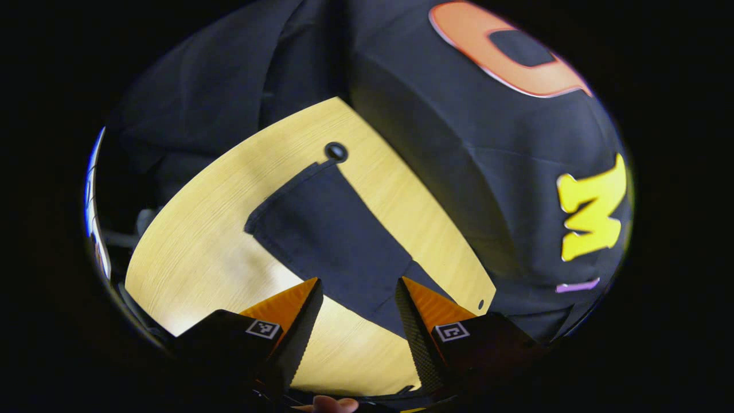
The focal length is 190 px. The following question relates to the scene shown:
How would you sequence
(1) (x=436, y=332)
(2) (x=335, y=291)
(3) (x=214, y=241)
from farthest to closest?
(2) (x=335, y=291) > (3) (x=214, y=241) > (1) (x=436, y=332)

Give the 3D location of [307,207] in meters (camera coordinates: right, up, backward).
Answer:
(-0.093, 0.003, -0.283)

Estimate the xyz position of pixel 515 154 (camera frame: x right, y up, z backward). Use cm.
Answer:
(29.9, 12.6, -26.0)

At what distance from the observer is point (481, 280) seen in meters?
0.547

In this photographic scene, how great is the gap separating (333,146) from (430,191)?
303 mm

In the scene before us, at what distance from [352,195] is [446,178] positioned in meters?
0.256

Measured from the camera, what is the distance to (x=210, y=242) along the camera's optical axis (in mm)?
201

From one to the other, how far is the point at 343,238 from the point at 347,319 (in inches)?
6.99

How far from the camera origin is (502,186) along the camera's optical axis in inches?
13.23

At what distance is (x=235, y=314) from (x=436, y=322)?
0.351ft

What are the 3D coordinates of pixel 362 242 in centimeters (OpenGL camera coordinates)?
(-0.6, -6.8, -32.3)

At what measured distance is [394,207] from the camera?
38.4 cm

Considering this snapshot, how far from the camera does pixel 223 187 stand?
8.73 inches

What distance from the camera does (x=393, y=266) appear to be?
1.134 ft

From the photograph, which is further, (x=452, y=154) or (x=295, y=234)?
(x=452, y=154)

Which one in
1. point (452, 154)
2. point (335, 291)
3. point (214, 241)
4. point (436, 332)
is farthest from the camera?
point (452, 154)

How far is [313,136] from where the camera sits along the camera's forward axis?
12.37 inches

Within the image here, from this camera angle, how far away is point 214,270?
7.61 inches

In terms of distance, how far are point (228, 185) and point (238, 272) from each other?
15.3 cm

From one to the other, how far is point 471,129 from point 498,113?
0.074 meters

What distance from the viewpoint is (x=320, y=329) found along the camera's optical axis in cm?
25.4

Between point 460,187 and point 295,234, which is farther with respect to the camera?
point 460,187
